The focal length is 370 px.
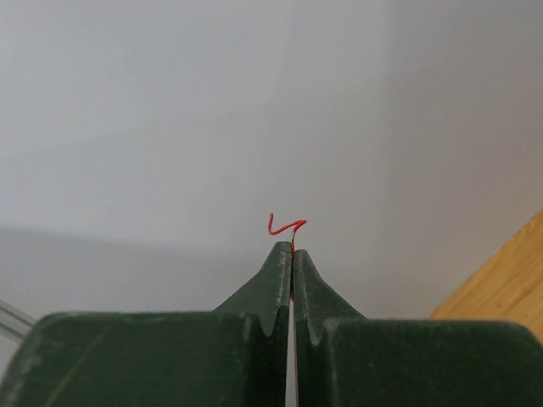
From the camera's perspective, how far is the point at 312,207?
2.128 ft

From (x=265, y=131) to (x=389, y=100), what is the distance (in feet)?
0.705

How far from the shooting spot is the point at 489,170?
66.9 centimetres

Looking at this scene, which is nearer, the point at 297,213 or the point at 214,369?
the point at 214,369

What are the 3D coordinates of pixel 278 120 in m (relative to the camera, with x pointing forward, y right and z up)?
(0.597, 0.013, 0.134)

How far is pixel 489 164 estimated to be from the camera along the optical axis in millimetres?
665

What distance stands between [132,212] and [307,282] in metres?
0.562

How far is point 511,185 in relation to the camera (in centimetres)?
68.3

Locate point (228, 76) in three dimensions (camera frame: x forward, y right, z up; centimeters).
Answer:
(56.7, -6.5, 19.4)

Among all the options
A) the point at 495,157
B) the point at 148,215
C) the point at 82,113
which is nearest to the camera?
the point at 82,113

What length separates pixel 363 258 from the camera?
2.266 ft

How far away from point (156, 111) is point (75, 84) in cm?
11.5

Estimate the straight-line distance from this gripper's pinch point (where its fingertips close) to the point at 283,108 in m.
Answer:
0.475

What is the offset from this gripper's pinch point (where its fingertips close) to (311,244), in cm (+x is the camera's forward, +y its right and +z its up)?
(52.0, 6.6, -5.5)

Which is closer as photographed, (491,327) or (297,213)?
(491,327)

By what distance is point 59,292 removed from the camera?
0.635 meters

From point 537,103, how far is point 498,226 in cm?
24.3

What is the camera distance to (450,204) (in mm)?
680

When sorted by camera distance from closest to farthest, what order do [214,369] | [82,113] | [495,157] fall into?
[214,369]
[82,113]
[495,157]

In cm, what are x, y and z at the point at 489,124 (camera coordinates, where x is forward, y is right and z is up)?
(64.1, 39.7, 14.5)

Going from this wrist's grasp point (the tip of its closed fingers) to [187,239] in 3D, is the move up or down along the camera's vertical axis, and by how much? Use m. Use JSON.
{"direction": "down", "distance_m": 0.042}

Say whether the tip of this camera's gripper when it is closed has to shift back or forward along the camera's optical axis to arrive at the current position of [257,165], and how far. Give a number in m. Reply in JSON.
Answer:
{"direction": "forward", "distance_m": 0.465}

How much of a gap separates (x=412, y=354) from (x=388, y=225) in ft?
2.225

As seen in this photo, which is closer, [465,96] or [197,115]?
[197,115]

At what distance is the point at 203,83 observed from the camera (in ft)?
1.859

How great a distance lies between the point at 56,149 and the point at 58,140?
0.015 m

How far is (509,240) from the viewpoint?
71.3 centimetres
